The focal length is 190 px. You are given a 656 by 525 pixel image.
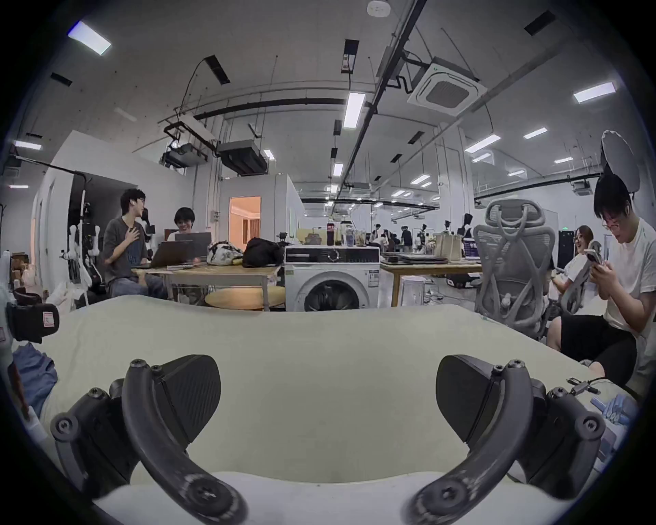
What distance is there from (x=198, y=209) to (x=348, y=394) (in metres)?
6.33

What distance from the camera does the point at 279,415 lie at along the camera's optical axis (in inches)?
10.54

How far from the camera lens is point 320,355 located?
0.49 meters

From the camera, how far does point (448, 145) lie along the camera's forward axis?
193.43 inches

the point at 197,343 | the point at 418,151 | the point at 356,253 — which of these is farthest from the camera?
the point at 418,151

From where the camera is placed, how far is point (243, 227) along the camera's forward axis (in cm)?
606.4

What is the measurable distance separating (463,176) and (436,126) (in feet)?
6.65

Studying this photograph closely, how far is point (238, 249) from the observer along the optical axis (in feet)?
3.85

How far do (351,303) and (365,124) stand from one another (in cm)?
411.2

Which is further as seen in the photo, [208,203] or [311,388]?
[208,203]

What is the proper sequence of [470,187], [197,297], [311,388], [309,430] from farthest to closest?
1. [470,187]
2. [197,297]
3. [311,388]
4. [309,430]

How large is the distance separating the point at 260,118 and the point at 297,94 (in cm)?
192.8

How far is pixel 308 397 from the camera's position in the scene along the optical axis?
324 millimetres

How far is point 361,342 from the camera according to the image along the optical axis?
565 millimetres

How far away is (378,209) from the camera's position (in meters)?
7.73

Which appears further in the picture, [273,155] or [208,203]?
[273,155]

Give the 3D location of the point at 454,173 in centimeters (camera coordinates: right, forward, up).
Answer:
(415.3, 504.4, 290.8)

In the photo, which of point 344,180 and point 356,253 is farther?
point 344,180

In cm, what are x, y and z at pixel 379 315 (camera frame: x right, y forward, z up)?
(22.2, 79.4, -22.8)

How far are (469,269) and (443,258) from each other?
0.746 feet

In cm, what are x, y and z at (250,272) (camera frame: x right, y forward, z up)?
(-38.4, 91.2, -5.0)

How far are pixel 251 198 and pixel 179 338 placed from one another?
6.04 m

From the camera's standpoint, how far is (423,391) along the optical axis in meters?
0.32
